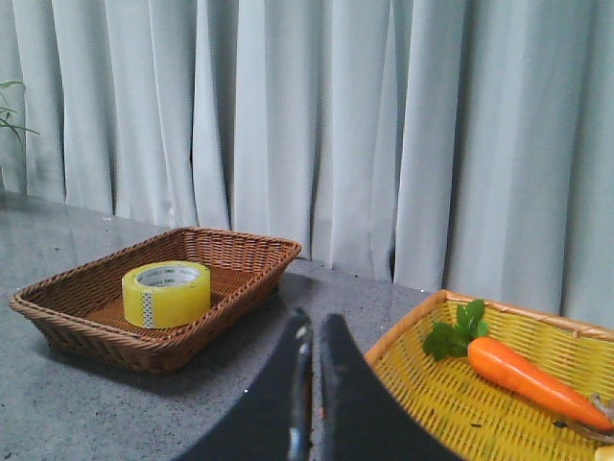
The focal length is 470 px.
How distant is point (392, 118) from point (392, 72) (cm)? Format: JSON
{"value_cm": 6.5}
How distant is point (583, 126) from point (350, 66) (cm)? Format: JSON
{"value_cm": 32.6}
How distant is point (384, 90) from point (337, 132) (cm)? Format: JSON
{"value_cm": 9.9}
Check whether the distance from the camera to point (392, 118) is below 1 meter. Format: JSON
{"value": true}
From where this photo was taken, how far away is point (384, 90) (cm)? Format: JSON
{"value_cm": 69.7}
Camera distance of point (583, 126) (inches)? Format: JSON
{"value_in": 24.0}
